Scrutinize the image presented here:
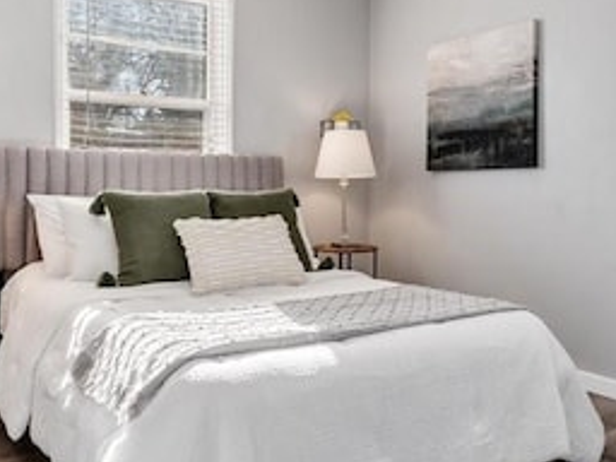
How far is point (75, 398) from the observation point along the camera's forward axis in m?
2.20

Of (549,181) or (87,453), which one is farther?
(549,181)

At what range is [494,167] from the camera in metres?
3.86

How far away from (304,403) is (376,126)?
10.6ft

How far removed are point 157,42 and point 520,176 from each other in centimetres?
226

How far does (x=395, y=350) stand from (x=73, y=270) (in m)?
1.68

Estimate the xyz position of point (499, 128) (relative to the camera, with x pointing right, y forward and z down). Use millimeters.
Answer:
(1118, 3804, -603)

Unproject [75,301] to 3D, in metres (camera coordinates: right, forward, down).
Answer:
(-0.88, 2.61, 0.26)

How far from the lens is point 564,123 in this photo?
11.5 ft

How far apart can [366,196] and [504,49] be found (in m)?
1.54

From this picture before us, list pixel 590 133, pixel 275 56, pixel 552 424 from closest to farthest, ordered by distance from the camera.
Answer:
1. pixel 552 424
2. pixel 590 133
3. pixel 275 56

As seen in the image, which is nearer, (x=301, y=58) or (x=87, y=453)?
(x=87, y=453)

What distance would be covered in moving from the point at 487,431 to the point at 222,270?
4.16 ft

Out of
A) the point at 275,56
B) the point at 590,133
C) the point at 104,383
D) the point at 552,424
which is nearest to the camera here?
the point at 104,383

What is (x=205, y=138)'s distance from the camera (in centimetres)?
416

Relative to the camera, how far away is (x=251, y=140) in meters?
4.25

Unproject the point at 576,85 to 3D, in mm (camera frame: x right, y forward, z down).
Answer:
(1419, 3418, -774)

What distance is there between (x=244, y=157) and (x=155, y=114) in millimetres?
585

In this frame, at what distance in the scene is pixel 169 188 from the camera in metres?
3.80

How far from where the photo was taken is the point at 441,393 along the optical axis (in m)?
2.11

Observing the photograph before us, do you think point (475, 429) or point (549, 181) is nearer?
point (475, 429)

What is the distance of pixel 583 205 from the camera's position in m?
3.42

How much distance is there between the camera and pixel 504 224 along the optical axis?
3.86m
